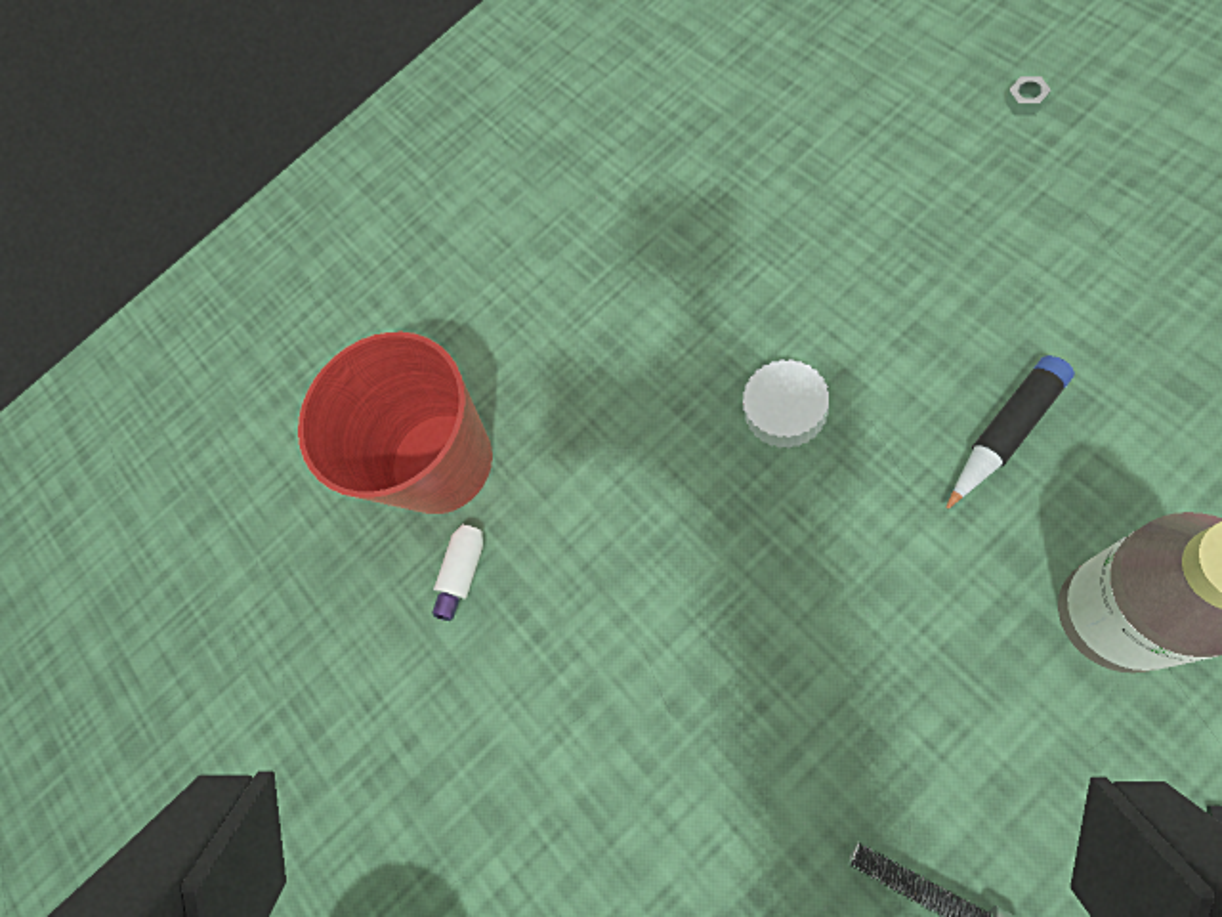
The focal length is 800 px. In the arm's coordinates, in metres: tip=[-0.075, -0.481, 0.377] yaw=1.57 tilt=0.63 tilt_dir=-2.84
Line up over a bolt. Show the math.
Bolt: at (915, 885)
Spot straight below the gripper: (758, 771)
Error right in the image: about 0.065 m
Error up in the image: about -0.044 m
Image right, in the arm's axes = (cos(yaw), sin(yaw)) = (cos(1.57), sin(1.57)) = (0.001, 1.000)
Image up, in the arm's axes = (-sin(yaw), cos(yaw)) = (-1.000, 0.001)
Move = error right * image right + error up * image up = 0.065 * (0.001, 1.000) + (-0.044) * (-1.000, 0.001) = (0.044, 0.065) m
New position = tip + move = (-0.075, -0.481) + (0.044, 0.065) = (-0.031, -0.416) m
Length of the move = sqrt(0.044^2 + 0.065^2) = 0.078 m
Lined up already (within 0.02 m)? 0.078 >= 0.02, so no
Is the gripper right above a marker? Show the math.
Marker: at (1014, 423)
Spot straight below the gripper: (758, 771)
Error right in the image: about 0.135 m
Error up in the image: about 0.163 m
Image right, in the arm's axes = (cos(yaw), sin(yaw)) = (cos(1.57), sin(1.57)) = (0.001, 1.000)
Image up, in the arm's axes = (-sin(yaw), cos(yaw)) = (-1.000, 0.001)
Move = error right * image right + error up * image up = 0.135 * (0.001, 1.000) + 0.163 * (-1.000, 0.001) = (-0.163, 0.135) m
New position = tip + move = (-0.075, -0.481) + (-0.163, 0.135) = (-0.238, -0.346) m
Length of the move = sqrt((-0.163)^2 + 0.135^2) = 0.212 m
Lined up (within 0.02 m)? 0.212 >= 0.02, so no
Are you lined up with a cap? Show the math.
Cap: at (785, 404)
Spot straight below the gripper: (758, 771)
Error right in the image: about 0.025 m
Error up in the image: about 0.183 m
Image right, in the arm's axes = (cos(yaw), sin(yaw)) = (cos(1.57), sin(1.57)) = (0.001, 1.000)
Image up, in the arm's axes = (-sin(yaw), cos(yaw)) = (-1.000, 0.001)
Move = error right * image right + error up * image up = 0.025 * (0.001, 1.000) + 0.183 * (-1.000, 0.001) = (-0.183, 0.025) m
New position = tip + move = (-0.075, -0.481) + (-0.183, 0.025) = (-0.258, -0.456) m
Length of the move = sqrt((-0.183)^2 + 0.025^2) = 0.185 m
Lined up (within 0.02 m)? 0.185 >= 0.02, so no
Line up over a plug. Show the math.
Plug: at (457, 570)
Spot straight below the gripper: (758, 771)
Error right in the image: about -0.153 m
Error up in the image: about 0.100 m
Image right, in the arm's axes = (cos(yaw), sin(yaw)) = (cos(1.57), sin(1.57)) = (0.001, 1.000)
Image up, in the arm's axes = (-sin(yaw), cos(yaw)) = (-1.000, 0.001)
Move = error right * image right + error up * image up = -0.153 * (0.001, 1.000) + 0.100 * (-1.000, 0.001) = (-0.100, -0.153) m
New position = tip + move = (-0.075, -0.481) + (-0.100, -0.153) = (-0.175, -0.634) m
Length of the move = sqrt((-0.100)^2 + (-0.153)^2) = 0.183 m
Lined up already (within 0.02 m)? 0.183 >= 0.02, so no
